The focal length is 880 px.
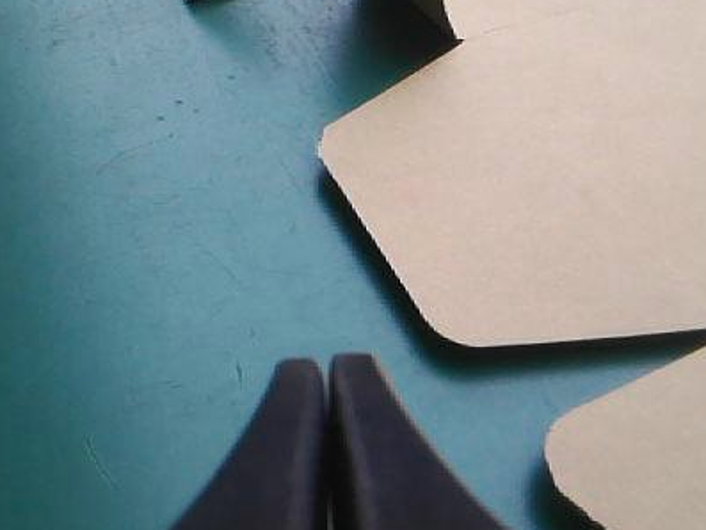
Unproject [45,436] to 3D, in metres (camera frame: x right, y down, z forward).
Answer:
(-0.101, 0.056, 0.293)

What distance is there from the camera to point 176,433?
0.973 feet

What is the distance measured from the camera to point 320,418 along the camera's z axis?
99 millimetres

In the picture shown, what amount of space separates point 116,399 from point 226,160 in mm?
121

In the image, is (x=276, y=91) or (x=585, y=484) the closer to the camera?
(x=585, y=484)

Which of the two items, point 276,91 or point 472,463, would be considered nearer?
point 472,463

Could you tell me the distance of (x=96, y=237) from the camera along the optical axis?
1.142 feet

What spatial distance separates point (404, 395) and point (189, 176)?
0.135 meters

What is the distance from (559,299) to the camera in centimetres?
34.0

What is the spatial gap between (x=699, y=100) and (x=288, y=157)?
0.649ft

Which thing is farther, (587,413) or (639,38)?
(639,38)

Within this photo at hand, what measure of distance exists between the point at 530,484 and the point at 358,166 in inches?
6.02

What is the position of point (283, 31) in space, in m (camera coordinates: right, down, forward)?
(-0.035, -0.120, 0.441)

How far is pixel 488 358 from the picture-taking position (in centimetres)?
32.2

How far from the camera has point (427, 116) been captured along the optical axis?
40.3 cm

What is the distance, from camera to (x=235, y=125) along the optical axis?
0.394 meters

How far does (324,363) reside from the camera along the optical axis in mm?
317

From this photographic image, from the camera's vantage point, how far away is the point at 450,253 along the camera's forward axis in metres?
0.352

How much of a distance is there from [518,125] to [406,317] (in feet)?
0.404

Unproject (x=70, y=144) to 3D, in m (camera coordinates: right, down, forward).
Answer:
(-0.124, -0.053, 0.380)

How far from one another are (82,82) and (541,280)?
229 mm
